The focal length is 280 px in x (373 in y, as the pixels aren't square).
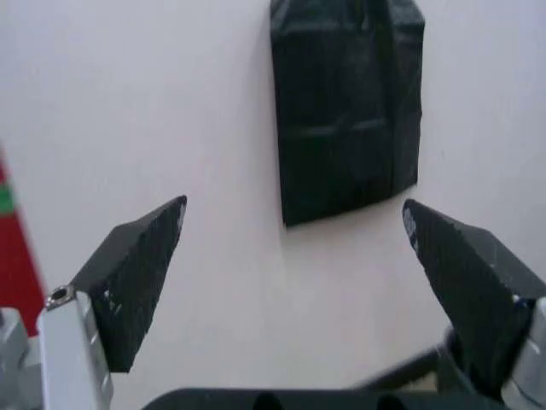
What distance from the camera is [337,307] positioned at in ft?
1.960

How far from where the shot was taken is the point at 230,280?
509 millimetres

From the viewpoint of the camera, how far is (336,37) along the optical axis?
439 millimetres

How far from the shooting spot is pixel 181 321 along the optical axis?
49.5 centimetres

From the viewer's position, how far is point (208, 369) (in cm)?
53.1

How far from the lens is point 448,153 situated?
1.955ft

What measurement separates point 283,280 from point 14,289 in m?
0.455

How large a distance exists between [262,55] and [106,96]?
23.8 centimetres

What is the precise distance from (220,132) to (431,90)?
425mm

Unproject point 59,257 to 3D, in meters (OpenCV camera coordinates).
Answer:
(-0.326, 0.059, 0.418)

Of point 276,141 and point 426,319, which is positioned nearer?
point 276,141

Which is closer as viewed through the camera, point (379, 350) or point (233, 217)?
point (233, 217)

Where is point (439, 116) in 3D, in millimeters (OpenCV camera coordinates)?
(350, -140, 570)

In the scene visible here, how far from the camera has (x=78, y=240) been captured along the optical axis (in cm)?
42.1

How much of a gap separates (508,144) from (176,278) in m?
0.768

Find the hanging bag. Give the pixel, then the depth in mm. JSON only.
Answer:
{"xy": [345, 112], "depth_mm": 469}

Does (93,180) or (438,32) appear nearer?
(93,180)

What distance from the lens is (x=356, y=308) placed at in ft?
2.017
